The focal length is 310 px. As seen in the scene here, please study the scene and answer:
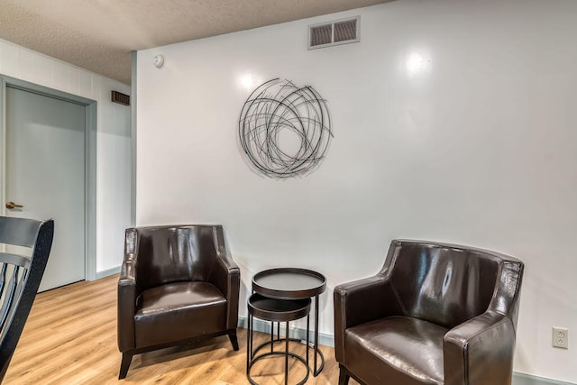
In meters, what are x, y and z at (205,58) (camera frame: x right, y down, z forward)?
(-0.71, -1.15, 2.64)

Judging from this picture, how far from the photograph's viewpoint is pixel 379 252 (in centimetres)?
215

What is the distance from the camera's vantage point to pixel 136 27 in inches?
96.5

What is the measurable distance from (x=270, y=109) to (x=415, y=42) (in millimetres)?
1112

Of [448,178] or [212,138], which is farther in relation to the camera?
[212,138]

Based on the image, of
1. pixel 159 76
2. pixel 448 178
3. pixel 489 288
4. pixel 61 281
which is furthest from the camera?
pixel 61 281

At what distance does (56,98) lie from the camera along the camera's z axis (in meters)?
3.23

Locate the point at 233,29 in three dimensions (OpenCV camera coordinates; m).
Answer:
(-0.44, -1.31, 2.48)

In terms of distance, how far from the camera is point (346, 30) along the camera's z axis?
2203 mm

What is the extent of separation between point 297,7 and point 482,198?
1768 millimetres

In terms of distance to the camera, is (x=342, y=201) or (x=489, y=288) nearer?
(x=489, y=288)

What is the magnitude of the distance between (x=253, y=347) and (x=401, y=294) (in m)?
1.15

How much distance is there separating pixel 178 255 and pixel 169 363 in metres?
0.74

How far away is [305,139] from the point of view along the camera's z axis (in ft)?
7.66

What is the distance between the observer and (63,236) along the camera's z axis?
3332 millimetres

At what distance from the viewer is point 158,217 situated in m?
2.87

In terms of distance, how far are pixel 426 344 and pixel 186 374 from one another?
1.43 metres

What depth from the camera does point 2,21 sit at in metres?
2.39

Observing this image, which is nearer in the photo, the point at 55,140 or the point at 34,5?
the point at 34,5

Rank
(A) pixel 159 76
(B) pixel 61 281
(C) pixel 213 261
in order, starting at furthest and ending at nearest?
(B) pixel 61 281 → (A) pixel 159 76 → (C) pixel 213 261

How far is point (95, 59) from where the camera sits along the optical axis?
3.13 metres

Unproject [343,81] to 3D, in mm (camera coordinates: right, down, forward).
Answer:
(393, -799, 2221)

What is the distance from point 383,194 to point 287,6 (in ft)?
4.81
